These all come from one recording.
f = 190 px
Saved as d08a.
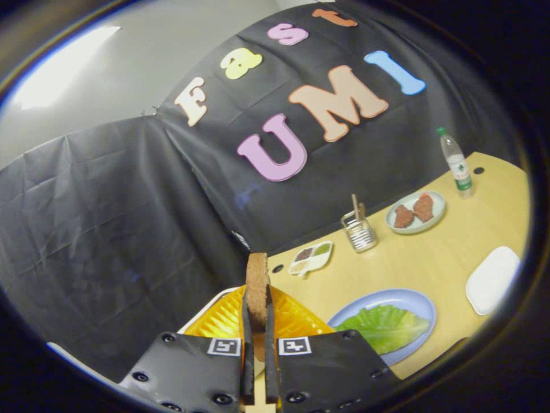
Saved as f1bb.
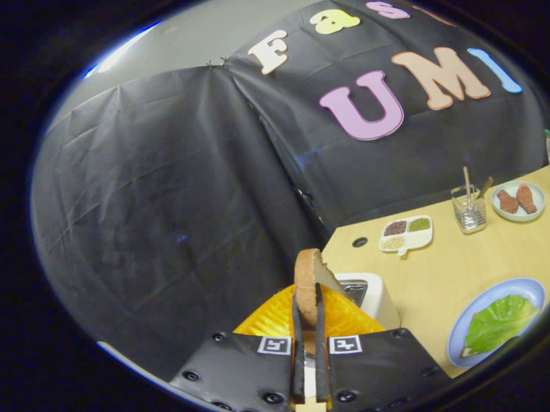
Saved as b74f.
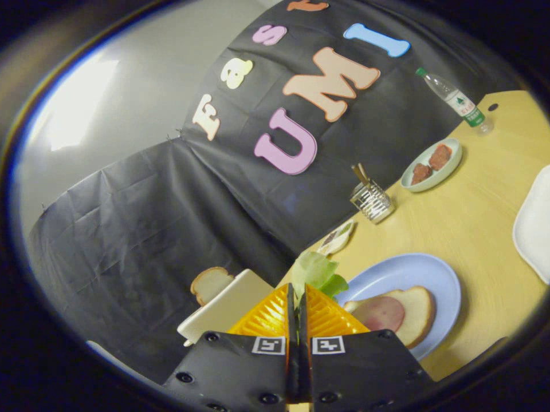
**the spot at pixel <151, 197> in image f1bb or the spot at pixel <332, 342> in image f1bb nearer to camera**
the spot at pixel <332, 342> in image f1bb

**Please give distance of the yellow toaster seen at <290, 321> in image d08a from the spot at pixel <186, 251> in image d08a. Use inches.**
33.2 inches

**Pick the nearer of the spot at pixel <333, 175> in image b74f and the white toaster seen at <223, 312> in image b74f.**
the white toaster seen at <223, 312> in image b74f

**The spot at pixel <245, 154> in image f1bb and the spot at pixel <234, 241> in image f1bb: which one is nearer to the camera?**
the spot at pixel <234, 241> in image f1bb

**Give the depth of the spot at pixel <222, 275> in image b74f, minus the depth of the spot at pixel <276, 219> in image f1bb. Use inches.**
-18.8 inches

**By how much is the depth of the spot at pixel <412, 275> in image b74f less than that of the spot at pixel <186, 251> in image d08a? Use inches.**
24.8 inches

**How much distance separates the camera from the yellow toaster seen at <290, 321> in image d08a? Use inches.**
3.4 inches

